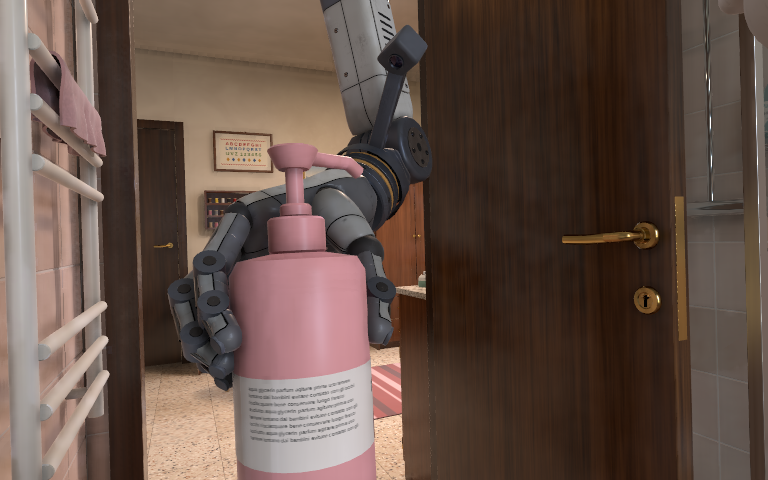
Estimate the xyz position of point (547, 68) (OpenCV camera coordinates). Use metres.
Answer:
(0.337, -0.353, 0.958)

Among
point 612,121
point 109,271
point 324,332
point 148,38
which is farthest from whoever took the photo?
point 148,38

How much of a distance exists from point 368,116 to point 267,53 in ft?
13.612

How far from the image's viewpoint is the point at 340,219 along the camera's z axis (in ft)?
0.903

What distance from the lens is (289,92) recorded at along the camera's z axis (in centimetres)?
442.8

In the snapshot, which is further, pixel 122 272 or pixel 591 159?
pixel 122 272

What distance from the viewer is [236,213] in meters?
0.262

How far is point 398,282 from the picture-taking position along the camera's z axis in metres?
4.368

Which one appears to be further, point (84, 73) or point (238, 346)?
point (84, 73)

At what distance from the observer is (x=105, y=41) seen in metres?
1.094

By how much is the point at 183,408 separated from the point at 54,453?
264.9 centimetres

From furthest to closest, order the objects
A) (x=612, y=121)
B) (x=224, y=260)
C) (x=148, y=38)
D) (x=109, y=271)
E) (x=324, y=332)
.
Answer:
1. (x=148, y=38)
2. (x=109, y=271)
3. (x=612, y=121)
4. (x=224, y=260)
5. (x=324, y=332)

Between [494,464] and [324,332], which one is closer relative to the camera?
[324,332]

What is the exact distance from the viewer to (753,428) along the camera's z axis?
0.739 m

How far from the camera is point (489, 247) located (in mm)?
1157

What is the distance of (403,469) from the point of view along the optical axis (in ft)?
6.847

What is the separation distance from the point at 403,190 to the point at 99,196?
30.72 inches

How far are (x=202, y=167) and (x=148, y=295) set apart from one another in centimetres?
119.3

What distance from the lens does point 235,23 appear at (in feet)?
11.582

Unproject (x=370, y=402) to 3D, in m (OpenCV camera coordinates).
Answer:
(-0.007, 0.080, 0.228)

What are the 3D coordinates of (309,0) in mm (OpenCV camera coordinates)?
(-516, -1659, 3223)

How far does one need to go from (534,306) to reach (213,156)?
373.8 centimetres

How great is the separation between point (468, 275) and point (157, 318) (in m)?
3.540
